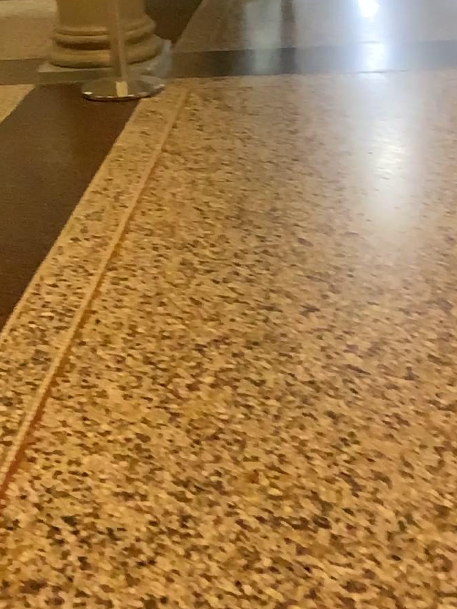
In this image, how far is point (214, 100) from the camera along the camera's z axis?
13.7 feet

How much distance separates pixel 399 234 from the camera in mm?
2950

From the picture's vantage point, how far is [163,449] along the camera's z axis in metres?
2.09

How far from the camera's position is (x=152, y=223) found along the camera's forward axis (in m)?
3.11

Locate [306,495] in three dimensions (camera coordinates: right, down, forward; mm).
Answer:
(135, 328, 1947)

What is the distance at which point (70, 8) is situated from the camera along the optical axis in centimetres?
463

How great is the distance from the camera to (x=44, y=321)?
2594mm

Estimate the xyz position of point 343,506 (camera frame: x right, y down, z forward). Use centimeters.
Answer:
(19, 34, 192)

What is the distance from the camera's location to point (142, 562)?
1807 millimetres

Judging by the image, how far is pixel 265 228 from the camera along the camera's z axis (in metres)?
3.03

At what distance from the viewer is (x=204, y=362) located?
2.38 m
